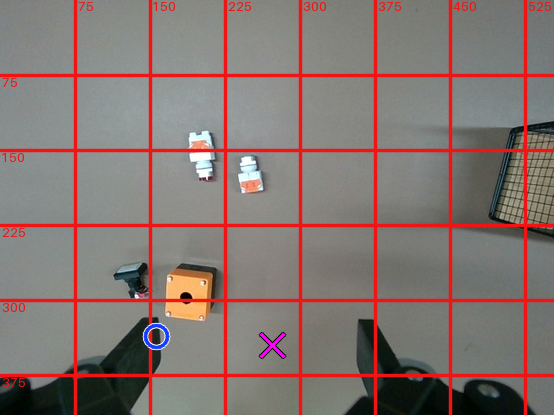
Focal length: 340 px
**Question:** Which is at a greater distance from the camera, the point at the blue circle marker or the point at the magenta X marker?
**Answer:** The point at the magenta X marker.

